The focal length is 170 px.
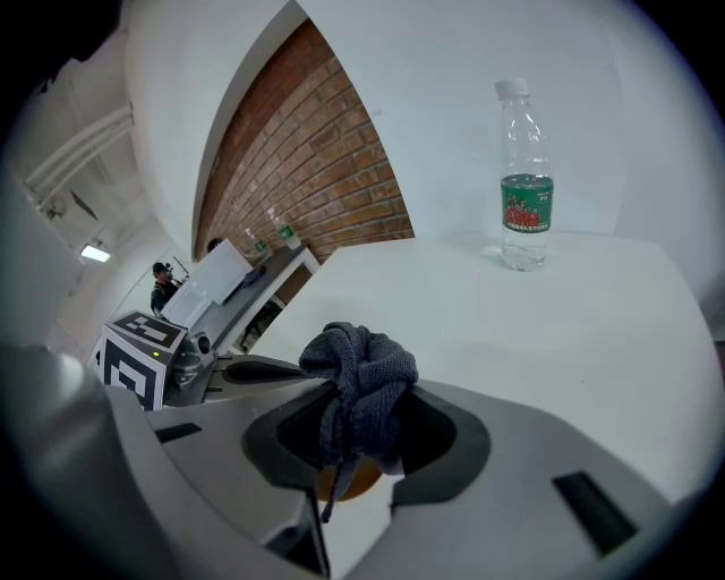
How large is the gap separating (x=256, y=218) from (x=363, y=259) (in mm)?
884

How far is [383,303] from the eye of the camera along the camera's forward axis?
10.31 inches

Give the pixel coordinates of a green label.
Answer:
(525, 181)

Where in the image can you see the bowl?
(356,485)

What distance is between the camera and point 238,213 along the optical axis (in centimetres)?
91.4

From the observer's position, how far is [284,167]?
0.549 m

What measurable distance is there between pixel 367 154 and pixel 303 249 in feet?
1.763

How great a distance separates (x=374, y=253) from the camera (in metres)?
0.391

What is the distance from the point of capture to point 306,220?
2.377 ft

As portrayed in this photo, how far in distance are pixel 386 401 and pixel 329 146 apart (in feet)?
2.088

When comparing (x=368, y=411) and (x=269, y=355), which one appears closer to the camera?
(x=368, y=411)

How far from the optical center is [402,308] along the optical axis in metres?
0.237

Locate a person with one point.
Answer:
[163, 283]

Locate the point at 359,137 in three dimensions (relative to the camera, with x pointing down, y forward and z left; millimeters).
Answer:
(-433, 390, 18)

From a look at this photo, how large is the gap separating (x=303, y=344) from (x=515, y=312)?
0.306 m

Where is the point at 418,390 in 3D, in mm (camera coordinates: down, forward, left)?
(54, 82, -28)

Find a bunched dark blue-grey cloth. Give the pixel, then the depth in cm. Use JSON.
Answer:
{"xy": [359, 384], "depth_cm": 8.5}

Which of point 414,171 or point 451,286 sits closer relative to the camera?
point 451,286

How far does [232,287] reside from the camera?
790mm

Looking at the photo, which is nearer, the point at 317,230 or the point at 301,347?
the point at 301,347

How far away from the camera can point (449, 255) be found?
27.1 cm
